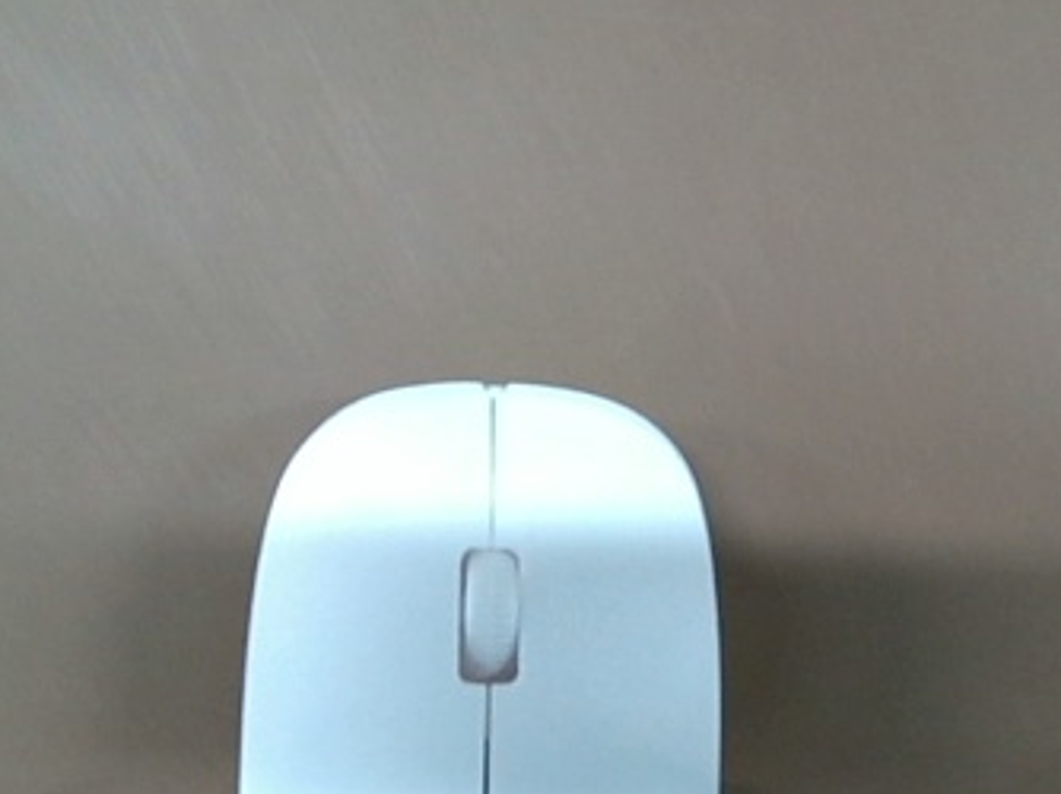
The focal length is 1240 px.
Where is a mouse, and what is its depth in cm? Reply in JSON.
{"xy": [478, 773], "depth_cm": 14.4}
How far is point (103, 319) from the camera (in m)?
0.173
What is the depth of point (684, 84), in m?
0.178
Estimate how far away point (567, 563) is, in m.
0.150
